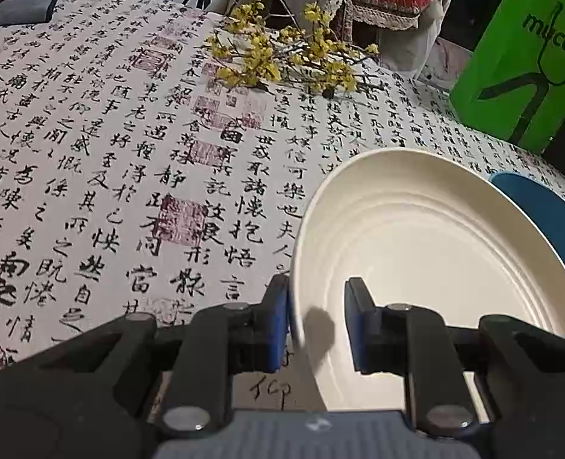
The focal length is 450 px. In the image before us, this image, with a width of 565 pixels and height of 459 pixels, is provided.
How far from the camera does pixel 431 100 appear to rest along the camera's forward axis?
69.7cm

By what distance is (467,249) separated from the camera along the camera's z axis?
224 millimetres

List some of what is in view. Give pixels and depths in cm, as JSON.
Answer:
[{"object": "script-printed tablecloth", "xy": [53, 167], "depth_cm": 35.1}]

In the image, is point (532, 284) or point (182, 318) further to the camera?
point (182, 318)

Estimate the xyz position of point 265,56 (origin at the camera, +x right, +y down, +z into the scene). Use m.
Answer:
(-0.022, -0.206, 0.514)

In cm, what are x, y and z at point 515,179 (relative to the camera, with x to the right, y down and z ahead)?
(25.3, -5.0, 44.2)

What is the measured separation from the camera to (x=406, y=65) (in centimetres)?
126.6

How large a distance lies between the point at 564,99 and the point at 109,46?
698 millimetres

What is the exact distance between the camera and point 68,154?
0.37 meters

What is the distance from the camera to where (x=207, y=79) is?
1.728 ft

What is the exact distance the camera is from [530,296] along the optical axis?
0.736ft

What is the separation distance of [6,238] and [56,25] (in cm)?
37.5

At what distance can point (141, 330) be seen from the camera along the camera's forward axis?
0.302 feet

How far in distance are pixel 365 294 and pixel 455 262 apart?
105 millimetres

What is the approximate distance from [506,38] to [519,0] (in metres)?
0.07

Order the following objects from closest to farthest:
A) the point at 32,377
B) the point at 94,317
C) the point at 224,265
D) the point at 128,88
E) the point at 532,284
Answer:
the point at 32,377 → the point at 532,284 → the point at 94,317 → the point at 224,265 → the point at 128,88

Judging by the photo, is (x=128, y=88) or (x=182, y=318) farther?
(x=128, y=88)

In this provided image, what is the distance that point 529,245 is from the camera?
232 millimetres
